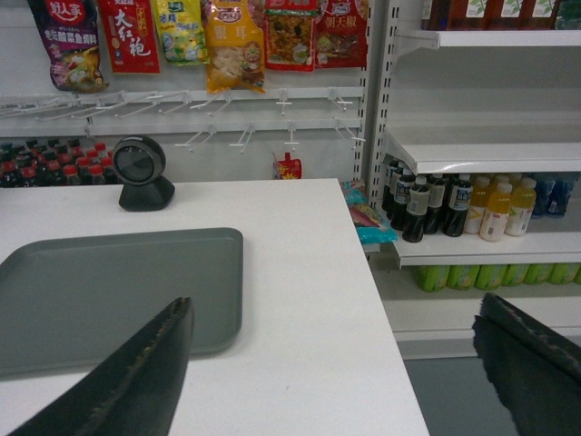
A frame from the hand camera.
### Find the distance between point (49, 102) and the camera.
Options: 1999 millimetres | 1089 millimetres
1089 millimetres

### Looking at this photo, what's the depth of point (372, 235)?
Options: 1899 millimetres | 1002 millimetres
1002 millimetres

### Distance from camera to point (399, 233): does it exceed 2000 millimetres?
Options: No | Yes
No

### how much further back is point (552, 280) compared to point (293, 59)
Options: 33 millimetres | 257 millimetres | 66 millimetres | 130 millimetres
257 millimetres

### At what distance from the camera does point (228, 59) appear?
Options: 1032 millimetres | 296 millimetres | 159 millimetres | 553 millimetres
1032 millimetres

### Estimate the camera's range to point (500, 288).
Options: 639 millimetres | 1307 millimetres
1307 millimetres

